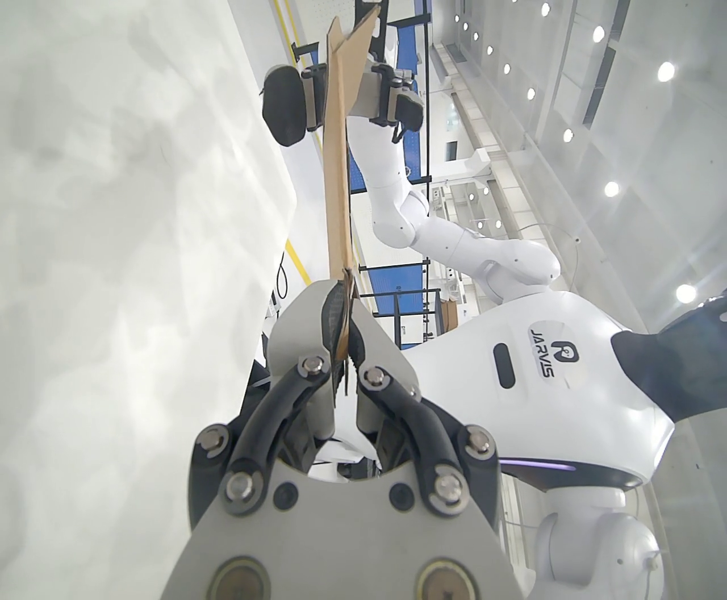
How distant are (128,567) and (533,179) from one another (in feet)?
20.92

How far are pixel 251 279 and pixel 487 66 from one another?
7594 millimetres

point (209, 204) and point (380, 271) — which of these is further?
point (380, 271)

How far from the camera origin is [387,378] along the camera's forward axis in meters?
0.09

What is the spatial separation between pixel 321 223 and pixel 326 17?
5.604ft

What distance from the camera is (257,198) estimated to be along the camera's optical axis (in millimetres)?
517

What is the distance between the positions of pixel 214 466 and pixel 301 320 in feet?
0.18

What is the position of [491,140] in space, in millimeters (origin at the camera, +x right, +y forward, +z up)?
(3005, 5506, 3437)

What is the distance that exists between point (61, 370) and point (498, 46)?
7.64 m

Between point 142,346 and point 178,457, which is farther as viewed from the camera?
point 178,457

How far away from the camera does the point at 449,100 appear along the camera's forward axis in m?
5.51

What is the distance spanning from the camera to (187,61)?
1.105 ft

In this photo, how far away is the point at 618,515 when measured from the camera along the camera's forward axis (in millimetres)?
297

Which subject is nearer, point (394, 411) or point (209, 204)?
point (394, 411)

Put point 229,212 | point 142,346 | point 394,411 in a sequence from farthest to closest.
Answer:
point 229,212 → point 142,346 → point 394,411

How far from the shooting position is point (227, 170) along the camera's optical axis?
0.42 m

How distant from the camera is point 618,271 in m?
3.56

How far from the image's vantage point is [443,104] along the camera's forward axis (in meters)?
5.55

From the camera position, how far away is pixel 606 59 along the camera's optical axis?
298.1 cm

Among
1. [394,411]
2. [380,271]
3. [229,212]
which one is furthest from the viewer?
[380,271]

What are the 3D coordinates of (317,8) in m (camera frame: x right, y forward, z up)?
(-0.247, 2.067, 2.441)

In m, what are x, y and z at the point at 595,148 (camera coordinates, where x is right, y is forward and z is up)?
(3.444, 3.500, 2.171)

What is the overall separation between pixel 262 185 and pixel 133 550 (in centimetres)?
56.6
